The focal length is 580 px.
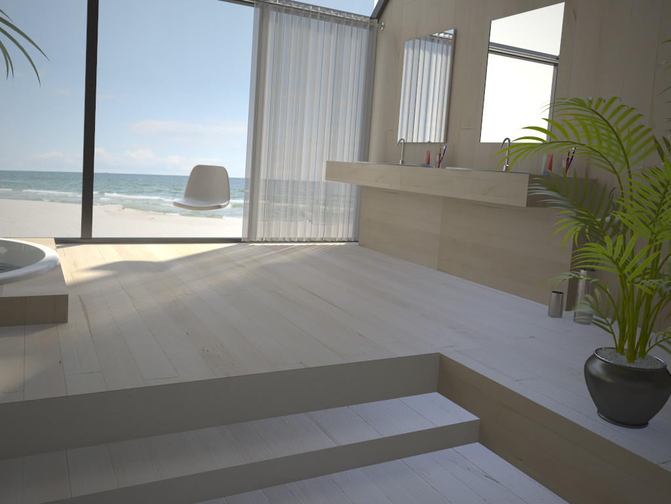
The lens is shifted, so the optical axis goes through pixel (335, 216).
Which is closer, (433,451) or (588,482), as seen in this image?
(588,482)

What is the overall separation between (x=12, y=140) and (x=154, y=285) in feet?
38.8

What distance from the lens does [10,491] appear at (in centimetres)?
156

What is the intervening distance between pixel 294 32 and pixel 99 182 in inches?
416

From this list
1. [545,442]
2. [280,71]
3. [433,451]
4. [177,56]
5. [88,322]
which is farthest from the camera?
[177,56]

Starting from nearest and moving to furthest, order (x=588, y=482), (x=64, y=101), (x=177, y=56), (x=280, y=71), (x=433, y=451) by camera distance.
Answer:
(x=588, y=482), (x=433, y=451), (x=280, y=71), (x=64, y=101), (x=177, y=56)

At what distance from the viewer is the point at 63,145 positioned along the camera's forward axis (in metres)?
13.7

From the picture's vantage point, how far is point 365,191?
538 cm

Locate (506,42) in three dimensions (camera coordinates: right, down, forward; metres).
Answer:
(1.18, -1.20, 4.02)

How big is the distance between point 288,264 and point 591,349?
2228 millimetres

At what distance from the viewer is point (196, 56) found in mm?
14556

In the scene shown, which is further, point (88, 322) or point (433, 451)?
point (88, 322)

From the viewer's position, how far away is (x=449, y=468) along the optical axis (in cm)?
203

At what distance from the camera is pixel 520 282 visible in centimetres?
368

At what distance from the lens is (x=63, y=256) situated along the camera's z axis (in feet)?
13.0

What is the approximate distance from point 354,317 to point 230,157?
41.4ft

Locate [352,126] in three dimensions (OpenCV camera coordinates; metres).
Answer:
(0.16, -0.85, 5.41)

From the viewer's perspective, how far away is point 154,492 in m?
1.66

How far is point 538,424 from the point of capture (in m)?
1.98

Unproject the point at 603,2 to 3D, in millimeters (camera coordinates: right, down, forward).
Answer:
(1540, -1228, 3330)

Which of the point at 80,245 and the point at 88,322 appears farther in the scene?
the point at 80,245

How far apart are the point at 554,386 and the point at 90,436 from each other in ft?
5.30

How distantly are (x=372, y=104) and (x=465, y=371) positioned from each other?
3.67 m
